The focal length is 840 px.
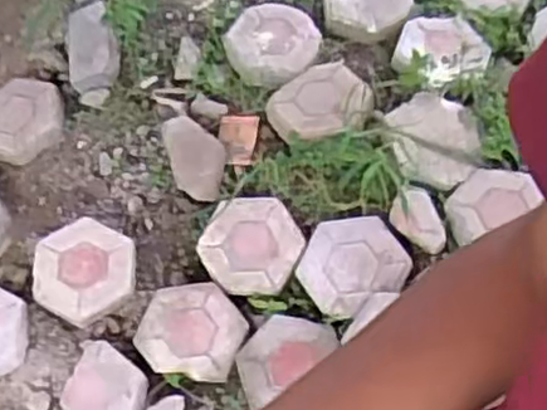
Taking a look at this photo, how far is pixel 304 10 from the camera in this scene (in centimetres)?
195.0

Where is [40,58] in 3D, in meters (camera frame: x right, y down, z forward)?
(-0.552, -0.346, 1.989)

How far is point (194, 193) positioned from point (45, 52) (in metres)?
0.555

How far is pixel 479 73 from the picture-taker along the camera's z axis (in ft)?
6.082

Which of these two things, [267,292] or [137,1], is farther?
[137,1]

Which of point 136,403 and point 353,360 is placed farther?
point 136,403

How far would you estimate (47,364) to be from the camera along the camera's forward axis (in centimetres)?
162.4

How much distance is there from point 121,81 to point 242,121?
294mm

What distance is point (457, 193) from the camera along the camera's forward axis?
1.729 meters

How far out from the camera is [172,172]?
1.758m

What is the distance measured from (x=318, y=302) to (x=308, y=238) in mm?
135

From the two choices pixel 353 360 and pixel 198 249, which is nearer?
pixel 353 360

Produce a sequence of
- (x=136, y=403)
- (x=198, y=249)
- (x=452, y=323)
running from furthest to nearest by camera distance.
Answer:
(x=198, y=249)
(x=136, y=403)
(x=452, y=323)

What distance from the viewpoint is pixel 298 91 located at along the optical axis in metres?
1.821

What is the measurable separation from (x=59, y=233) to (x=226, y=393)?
1.539 ft

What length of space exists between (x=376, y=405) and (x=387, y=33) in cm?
161.5

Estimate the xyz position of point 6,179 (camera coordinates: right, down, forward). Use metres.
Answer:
(-0.597, -0.057, 1.864)

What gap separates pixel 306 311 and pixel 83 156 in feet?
1.997

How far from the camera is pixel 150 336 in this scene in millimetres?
1623

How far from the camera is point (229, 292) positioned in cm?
167.7

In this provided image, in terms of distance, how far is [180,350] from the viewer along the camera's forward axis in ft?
5.271

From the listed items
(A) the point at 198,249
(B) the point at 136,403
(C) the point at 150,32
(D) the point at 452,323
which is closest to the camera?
(D) the point at 452,323

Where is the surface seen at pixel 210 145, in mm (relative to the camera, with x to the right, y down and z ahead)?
(-134, -125, 1777)
